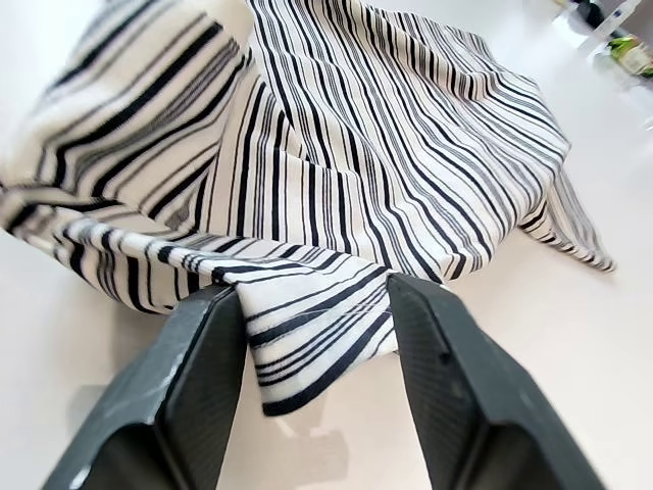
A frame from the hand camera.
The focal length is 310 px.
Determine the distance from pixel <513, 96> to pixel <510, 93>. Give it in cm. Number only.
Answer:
0.5
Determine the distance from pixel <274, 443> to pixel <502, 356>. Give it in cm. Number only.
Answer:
9.2
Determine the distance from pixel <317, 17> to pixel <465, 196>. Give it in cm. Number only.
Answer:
20.7
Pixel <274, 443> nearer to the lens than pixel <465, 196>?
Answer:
Yes.
